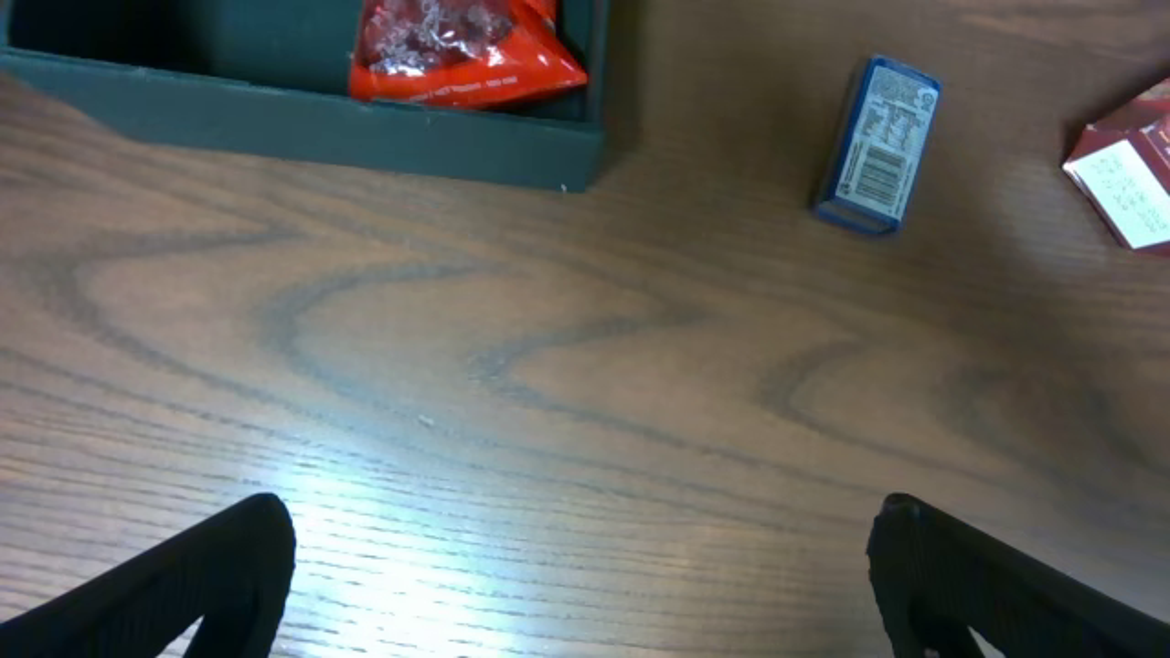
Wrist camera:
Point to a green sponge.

I can't tell, because I don't see any green sponge.

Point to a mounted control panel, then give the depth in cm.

I can't spot any mounted control panel.

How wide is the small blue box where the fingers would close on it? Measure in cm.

3.9 cm

